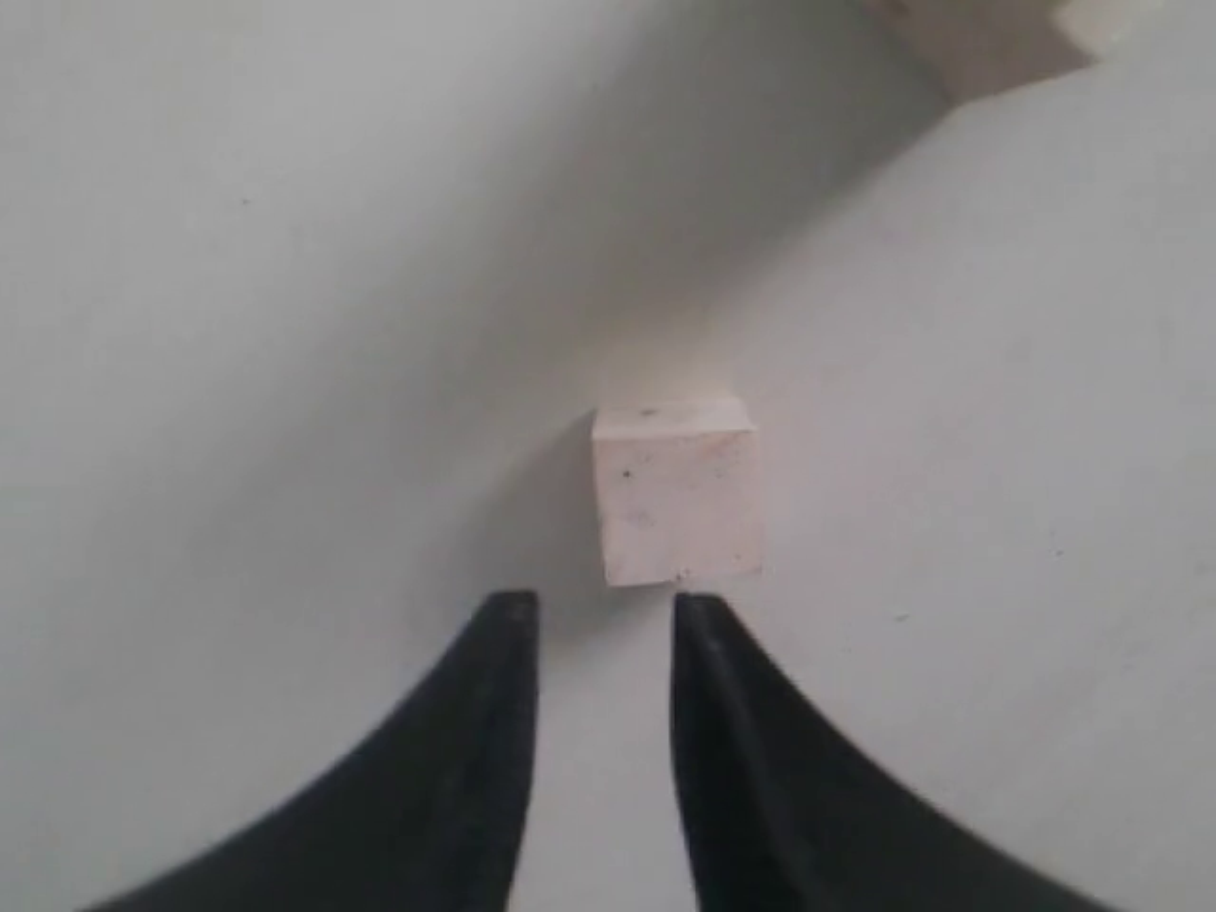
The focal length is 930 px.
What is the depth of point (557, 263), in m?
0.256
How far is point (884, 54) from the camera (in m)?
0.242
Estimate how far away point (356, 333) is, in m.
0.263
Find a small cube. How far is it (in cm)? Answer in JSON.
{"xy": [679, 491], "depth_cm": 22.8}
